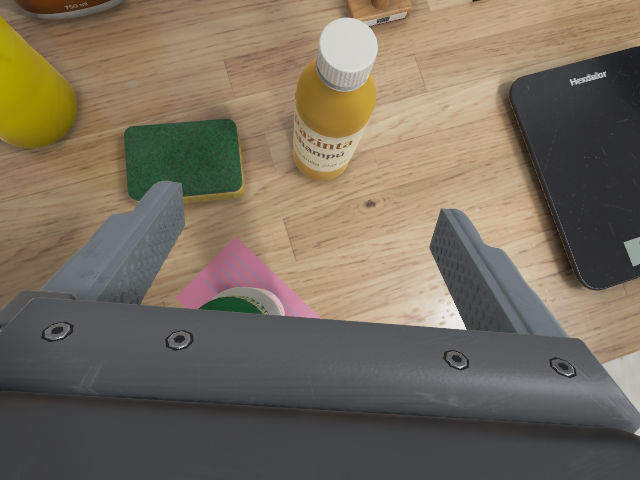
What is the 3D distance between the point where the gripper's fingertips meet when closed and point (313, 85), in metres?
0.11

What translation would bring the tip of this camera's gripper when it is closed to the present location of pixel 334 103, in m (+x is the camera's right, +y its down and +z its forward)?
(0.012, -0.073, 0.075)

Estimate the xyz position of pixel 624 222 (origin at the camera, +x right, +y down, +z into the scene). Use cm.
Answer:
(29.2, -1.7, 37.5)

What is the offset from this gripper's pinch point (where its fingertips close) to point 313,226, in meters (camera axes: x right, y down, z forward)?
(-0.003, -0.003, 0.205)

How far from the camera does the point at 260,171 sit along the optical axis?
0.37 m

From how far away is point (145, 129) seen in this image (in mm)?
335

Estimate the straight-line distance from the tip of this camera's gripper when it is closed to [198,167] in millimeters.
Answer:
204

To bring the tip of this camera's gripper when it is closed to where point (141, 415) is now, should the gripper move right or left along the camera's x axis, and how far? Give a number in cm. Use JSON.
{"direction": "left", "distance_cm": 2.2}

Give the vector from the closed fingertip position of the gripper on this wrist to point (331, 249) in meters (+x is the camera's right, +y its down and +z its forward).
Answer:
(0.014, 0.019, 0.203)

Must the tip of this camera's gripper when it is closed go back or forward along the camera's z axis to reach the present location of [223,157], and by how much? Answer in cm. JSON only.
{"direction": "forward", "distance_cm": 17.3}

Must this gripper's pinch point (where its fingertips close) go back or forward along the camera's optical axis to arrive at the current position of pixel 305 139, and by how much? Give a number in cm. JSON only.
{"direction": "forward", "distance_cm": 12.5}

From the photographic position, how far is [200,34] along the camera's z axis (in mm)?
384

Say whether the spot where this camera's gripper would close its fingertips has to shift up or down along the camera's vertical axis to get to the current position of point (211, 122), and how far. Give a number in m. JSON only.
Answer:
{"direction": "up", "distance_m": 0.092}

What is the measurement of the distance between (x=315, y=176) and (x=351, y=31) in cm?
16.0

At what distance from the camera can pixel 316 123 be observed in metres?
0.25

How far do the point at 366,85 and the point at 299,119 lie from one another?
53mm

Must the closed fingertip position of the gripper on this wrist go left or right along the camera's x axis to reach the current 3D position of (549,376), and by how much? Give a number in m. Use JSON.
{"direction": "right", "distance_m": 0.045}

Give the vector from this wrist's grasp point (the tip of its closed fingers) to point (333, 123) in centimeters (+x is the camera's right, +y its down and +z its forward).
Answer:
(1.2, -6.5, 8.7)

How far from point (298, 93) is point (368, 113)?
0.05m

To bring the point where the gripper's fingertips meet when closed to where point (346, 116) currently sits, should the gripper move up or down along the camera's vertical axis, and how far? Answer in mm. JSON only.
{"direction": "up", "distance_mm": 68}
